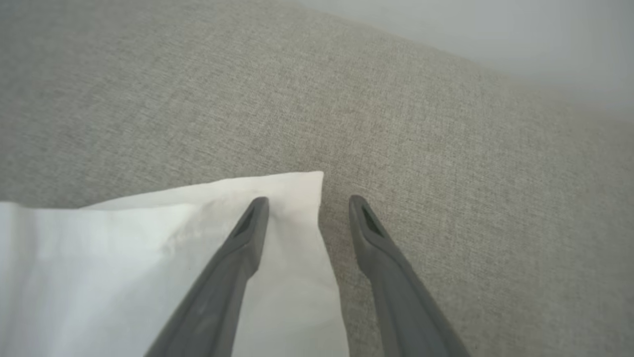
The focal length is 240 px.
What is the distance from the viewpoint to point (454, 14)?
246 millimetres
